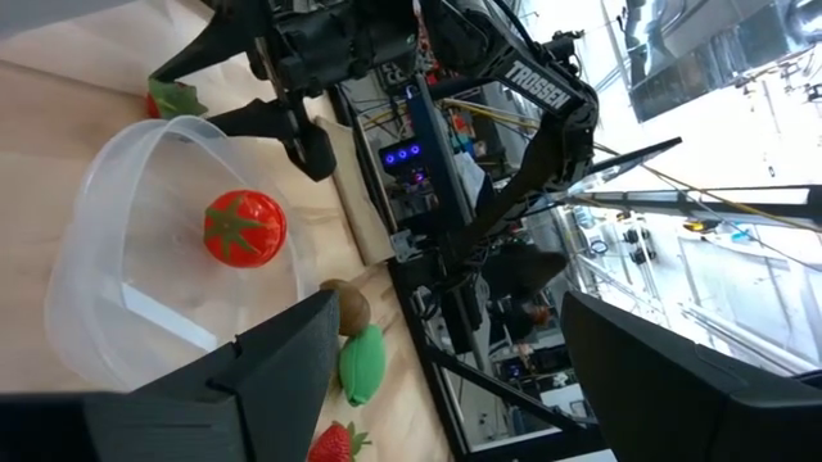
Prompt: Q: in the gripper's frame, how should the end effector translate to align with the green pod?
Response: Left: 60 mm; down: 186 mm

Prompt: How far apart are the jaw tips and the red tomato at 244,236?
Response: 190 mm

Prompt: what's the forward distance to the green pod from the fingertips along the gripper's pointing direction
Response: 237 mm

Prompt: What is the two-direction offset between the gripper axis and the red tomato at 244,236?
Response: Left: 117 mm; down: 36 mm

